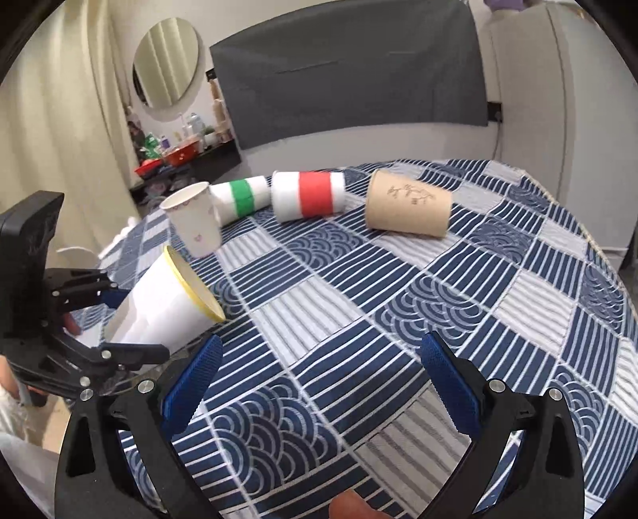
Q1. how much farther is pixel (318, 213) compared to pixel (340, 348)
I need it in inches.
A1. Compared with pixel (340, 348), pixel (318, 213) is farther from the lens by 5.7 inches.

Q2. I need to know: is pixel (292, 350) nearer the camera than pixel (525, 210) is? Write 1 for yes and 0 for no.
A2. 1

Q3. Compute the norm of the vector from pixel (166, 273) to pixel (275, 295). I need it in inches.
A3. The Euclidean distance from pixel (166, 273) to pixel (275, 295) measures 4.3 inches.

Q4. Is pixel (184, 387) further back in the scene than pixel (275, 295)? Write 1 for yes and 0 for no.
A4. 0

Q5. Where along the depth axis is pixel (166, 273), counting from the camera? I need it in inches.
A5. Seen from the camera, pixel (166, 273) lies at a depth of 5.5 inches.

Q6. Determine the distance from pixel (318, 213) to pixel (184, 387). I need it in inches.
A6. As the crow flies, pixel (318, 213) to pixel (184, 387) is 10.8 inches.

